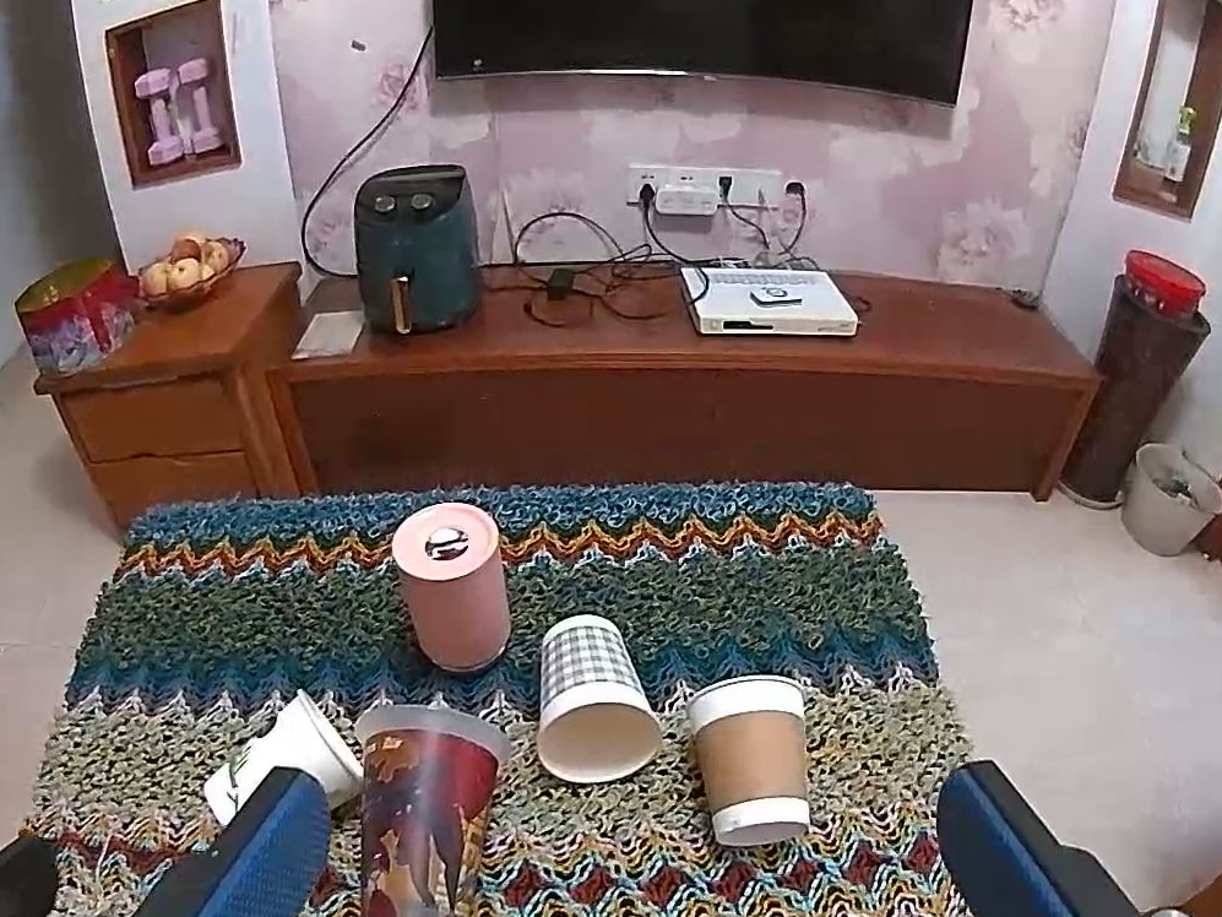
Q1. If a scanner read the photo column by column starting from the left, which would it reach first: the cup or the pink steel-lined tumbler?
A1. the pink steel-lined tumbler

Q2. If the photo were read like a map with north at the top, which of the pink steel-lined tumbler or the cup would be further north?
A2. the pink steel-lined tumbler

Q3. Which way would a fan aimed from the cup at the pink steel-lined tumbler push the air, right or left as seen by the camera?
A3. left

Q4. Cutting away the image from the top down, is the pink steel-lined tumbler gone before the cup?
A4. yes

